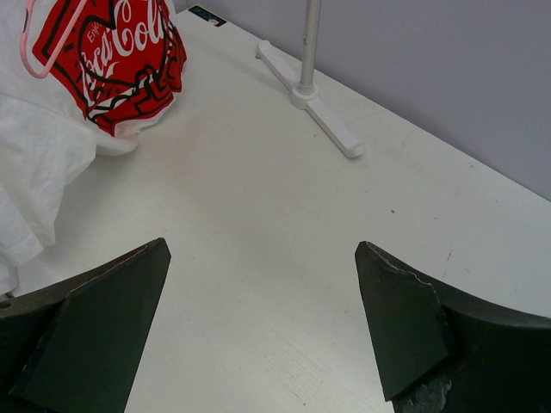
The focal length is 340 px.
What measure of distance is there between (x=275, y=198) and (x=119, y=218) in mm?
252

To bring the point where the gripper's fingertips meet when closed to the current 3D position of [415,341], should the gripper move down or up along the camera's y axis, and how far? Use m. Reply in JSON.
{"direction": "down", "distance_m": 0.018}

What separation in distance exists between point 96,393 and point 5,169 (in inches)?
13.55

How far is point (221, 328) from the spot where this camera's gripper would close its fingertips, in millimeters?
343

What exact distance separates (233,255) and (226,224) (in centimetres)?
5.7

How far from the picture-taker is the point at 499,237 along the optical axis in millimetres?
555

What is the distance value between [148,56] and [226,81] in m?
0.221

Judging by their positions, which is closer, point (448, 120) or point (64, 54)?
point (64, 54)

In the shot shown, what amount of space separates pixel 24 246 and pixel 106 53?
0.280 metres

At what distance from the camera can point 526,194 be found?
607mm

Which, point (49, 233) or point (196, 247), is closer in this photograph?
point (49, 233)

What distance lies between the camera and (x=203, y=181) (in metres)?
0.579

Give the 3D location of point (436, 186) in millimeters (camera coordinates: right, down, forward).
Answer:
(290, -46, 604)

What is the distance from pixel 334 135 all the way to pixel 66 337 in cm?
60.3

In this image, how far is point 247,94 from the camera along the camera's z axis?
0.703 metres

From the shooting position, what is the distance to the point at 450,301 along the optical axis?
8.3 cm

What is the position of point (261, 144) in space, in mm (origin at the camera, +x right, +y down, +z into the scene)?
(-27, -126, 632)

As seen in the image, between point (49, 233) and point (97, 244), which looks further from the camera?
point (97, 244)

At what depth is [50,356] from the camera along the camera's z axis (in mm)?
72

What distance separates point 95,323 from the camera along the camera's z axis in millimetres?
90

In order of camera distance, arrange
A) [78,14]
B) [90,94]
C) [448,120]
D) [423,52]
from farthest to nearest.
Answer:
[448,120] → [423,52] → [90,94] → [78,14]

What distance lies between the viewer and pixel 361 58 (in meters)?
0.677

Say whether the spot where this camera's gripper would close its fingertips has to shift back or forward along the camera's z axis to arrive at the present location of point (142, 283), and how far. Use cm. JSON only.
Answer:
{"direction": "back", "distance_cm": 2.7}

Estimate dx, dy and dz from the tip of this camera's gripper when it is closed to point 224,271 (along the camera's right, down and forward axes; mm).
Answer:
(-69, 71, 347)

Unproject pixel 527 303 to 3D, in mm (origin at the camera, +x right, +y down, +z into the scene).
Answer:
(376, 137, 498)

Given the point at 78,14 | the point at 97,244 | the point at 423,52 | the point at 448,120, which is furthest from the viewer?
the point at 448,120

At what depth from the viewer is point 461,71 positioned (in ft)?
1.859
